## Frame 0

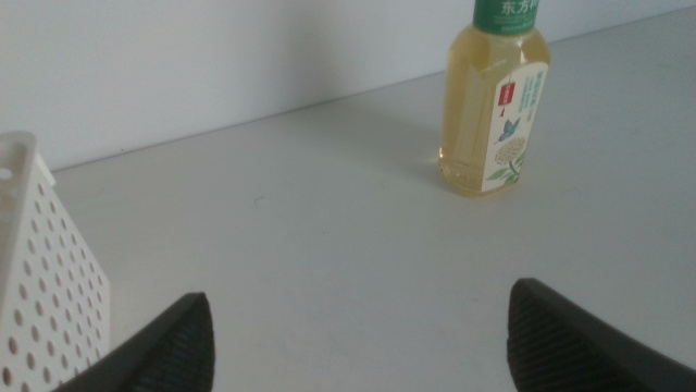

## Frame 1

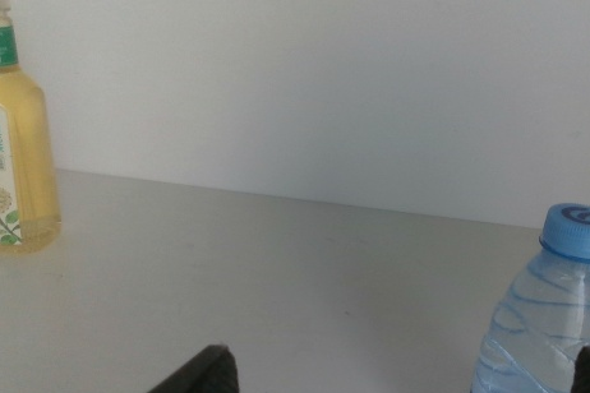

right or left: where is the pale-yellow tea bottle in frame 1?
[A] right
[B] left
[B]
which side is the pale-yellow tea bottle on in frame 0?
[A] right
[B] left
[A]
